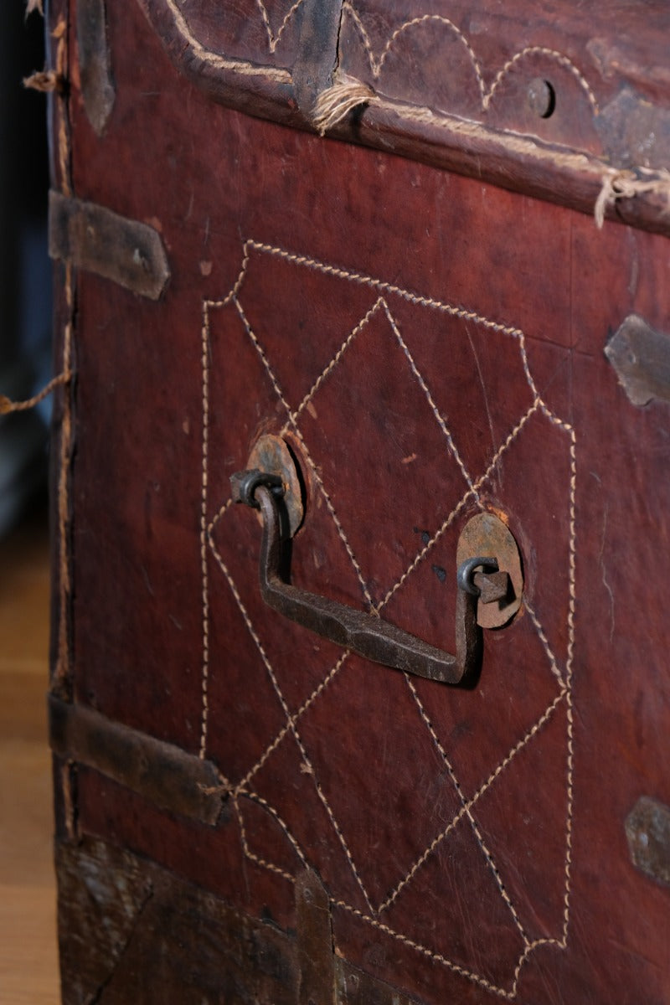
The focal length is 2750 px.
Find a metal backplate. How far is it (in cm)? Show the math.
Pixel: (507, 561)
Edge pixels: (482, 512), (505, 623)
Size in pixels = √((505 − 482)² + (623 − 512)²) = 113 px
True size ≈ 4.7 cm
Distance = focal length × true size ÷ size in pixels = 2750 × 4.7 ÷ 113 = 114.4 cm
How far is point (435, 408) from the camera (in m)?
1.152
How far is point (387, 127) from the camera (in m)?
1.117
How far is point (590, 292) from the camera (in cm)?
107.4
